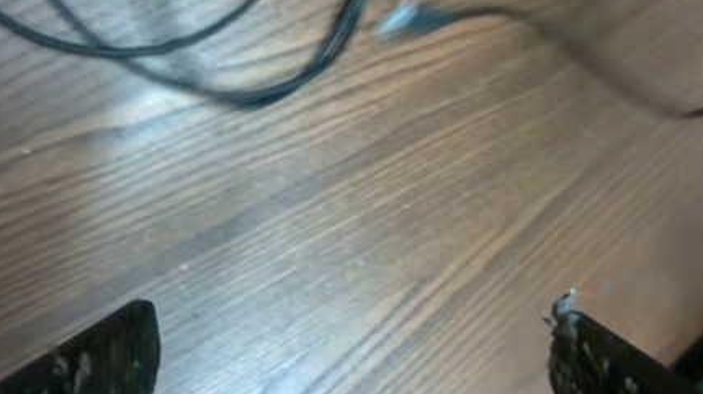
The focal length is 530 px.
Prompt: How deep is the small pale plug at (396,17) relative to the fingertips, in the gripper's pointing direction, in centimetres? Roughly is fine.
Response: 24 cm

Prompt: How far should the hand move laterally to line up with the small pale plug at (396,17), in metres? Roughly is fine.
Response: right: 0.02 m

